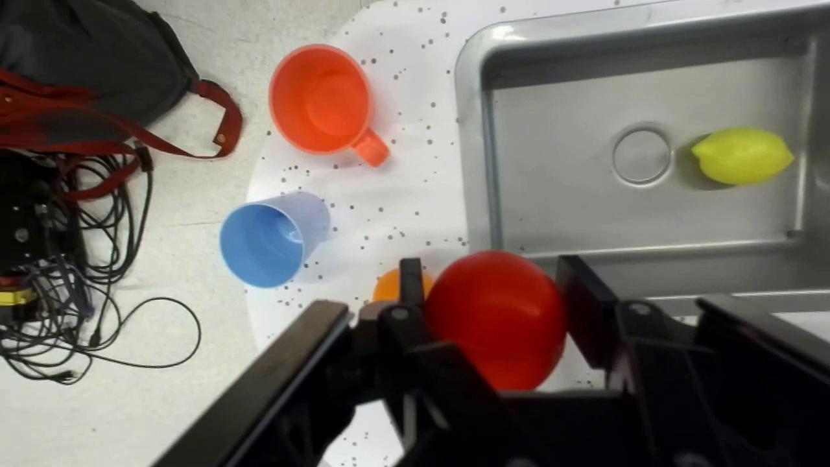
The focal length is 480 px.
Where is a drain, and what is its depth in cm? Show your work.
Location: (640, 156)
Opposite edges: (628, 133), (654, 179)
Apparent span = √((654 − 628)² + (179 − 133)²) = 53 px
Physical span ≈ 3.7 cm
Distance from the camera = focal length × physical span / apparent span = 480 × 3.7 / 53 = 33.5 cm
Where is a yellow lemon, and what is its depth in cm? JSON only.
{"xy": [742, 156], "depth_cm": 29.1}
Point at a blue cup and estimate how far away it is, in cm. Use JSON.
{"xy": [276, 237], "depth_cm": 28.7}
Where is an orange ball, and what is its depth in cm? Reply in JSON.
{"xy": [387, 287], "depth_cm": 29.6}
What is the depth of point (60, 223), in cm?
94.0
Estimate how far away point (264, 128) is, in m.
0.886
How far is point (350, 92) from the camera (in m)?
0.292
